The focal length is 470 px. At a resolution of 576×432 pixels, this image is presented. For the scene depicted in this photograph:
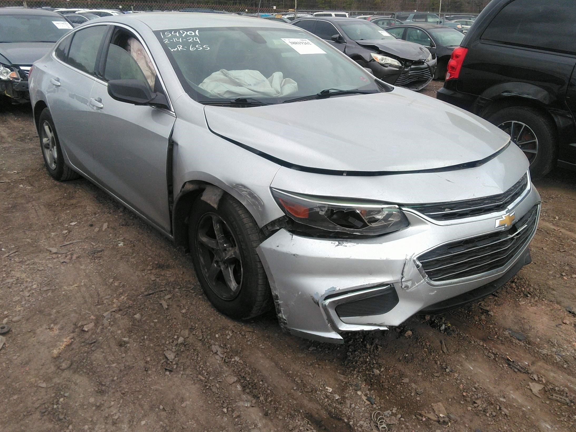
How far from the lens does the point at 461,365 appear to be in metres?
2.48

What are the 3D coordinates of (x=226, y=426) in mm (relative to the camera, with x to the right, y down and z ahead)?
(-275, 935, 2122)

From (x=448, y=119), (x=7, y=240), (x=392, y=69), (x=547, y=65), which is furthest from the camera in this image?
(x=392, y=69)

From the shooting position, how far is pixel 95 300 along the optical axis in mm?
3004

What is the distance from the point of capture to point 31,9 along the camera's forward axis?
8.85 m

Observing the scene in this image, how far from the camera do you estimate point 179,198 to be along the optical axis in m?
2.80

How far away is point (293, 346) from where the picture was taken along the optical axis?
2.61 m

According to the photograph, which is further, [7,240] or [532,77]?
[532,77]

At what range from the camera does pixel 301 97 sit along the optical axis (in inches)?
121

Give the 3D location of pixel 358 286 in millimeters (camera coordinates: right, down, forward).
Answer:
(315, 314, 2115)

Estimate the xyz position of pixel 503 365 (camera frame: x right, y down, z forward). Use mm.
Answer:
(1120, 775, 2482)

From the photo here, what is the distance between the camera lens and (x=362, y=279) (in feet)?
6.92

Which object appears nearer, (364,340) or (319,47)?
(364,340)

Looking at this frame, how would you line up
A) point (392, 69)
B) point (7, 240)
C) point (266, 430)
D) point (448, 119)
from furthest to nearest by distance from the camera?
point (392, 69), point (7, 240), point (448, 119), point (266, 430)

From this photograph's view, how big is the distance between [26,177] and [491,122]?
4.96 metres

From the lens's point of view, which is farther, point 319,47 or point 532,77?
point 532,77

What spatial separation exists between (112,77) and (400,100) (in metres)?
2.12

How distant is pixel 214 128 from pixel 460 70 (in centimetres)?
365

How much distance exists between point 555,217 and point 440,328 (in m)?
2.19

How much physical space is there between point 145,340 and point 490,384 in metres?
1.82

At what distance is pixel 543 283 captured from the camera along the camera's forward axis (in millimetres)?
3215

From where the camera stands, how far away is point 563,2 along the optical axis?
4.50 meters

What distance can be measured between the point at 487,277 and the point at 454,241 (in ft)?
1.28
